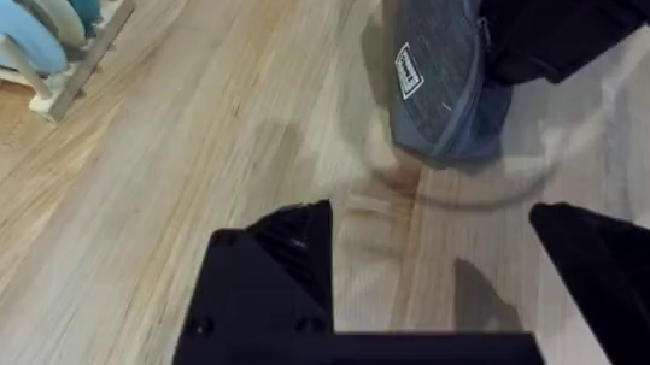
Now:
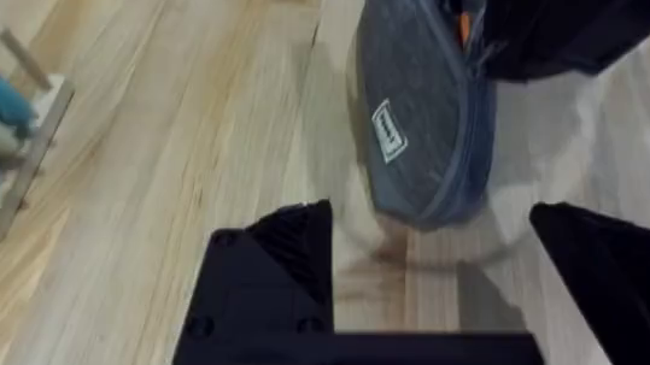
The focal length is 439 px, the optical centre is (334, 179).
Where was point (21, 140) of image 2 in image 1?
[86, 37]
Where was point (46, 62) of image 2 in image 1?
out of view
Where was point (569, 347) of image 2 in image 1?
[558, 287]
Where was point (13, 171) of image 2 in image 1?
[76, 62]
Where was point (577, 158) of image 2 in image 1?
[593, 127]
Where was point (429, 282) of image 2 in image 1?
[435, 212]
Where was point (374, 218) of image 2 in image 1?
[391, 150]
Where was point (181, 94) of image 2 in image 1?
[231, 21]
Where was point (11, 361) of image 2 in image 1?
[56, 219]
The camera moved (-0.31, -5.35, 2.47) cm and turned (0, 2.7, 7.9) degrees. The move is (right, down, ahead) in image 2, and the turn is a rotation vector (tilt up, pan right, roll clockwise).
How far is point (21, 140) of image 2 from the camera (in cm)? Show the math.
In image 1: (86, 37)
Lens distortion: small
With the camera's turn undone = (86, 37) rotated by (0, -2.7, -7.9) degrees = (40, 71)
Parallax in y = 71 - 140 = -69 px
Pixels from centre = 71 - 179 = -108 px
Depth = (focal length * move down - pixels from centre * move ahead) / parallax = (439 * (-5.35) - (-108) * 2.47) / (-69) = (-2348.65 - (-266.76)) / (-69) = -2081.89 / (-69) = 30.2 cm
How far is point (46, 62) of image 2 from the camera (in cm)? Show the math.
In image 1: out of view, so can't triangulate
Depth by eye: about 35.2 cm
